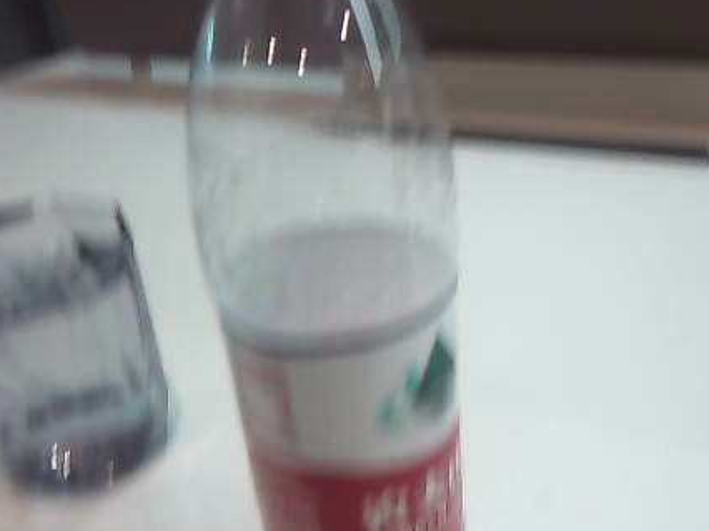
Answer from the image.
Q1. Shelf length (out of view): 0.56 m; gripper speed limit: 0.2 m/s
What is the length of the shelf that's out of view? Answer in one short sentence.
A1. The shelf is 0.56 m long.

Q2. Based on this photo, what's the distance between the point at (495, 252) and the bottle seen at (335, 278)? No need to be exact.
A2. 33 centimetres

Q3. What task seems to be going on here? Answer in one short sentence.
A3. It may be reaching for or handling the items on the table, perhaps to pour a drink, but the photo doesn't make it certain.

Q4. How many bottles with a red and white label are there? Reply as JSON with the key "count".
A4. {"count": 1}

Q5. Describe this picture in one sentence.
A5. A blurry close-up shows a clear plastic bottle with a red and white label, next to a clear glass on a white surface.

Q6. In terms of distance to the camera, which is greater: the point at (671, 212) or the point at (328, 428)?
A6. the point at (671, 212)

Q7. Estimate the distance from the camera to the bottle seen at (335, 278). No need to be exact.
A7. 16 centimetres

